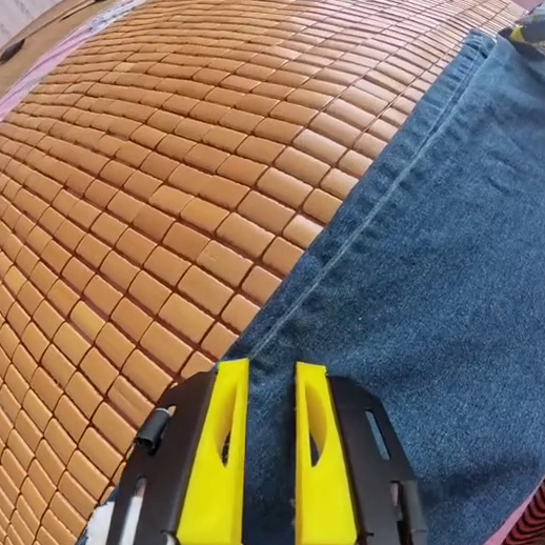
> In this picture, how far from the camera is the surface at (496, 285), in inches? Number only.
7.1
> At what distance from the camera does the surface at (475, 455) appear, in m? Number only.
0.135
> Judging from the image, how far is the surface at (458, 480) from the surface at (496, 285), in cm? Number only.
13.7
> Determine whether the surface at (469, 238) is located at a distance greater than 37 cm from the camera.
No
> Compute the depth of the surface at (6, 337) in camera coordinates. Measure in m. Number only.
0.242
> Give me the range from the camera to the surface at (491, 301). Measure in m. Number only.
0.177
